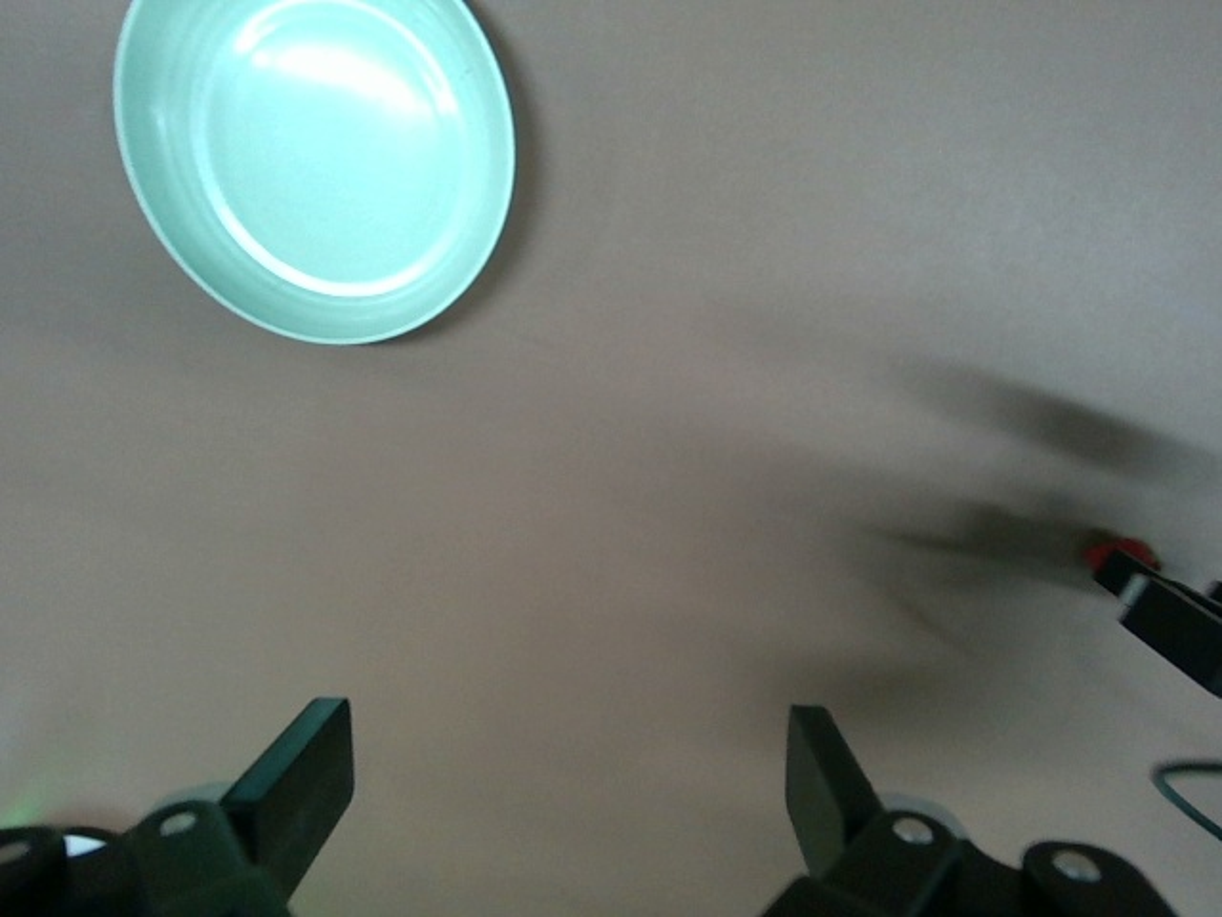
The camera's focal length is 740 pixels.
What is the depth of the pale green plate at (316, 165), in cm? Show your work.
Physical size: about 19.7 cm
Opposite edges: (126, 172), (514, 172)
Size in pixels = 514 - 126 = 388 px
Distance = focal length * physical size / size in pixels = 740 * 19.7 / 388 = 37.6 cm
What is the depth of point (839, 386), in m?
0.421
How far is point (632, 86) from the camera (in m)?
0.369
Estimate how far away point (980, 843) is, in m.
0.542
